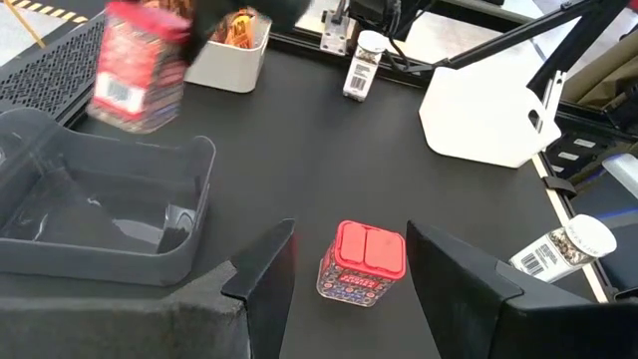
(1) Tell me the x, y and z of the lid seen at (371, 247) as seen from the camera, in centimetres, with x right, y up, z forward.
Solution: (4.5, -5.9, 29.3)
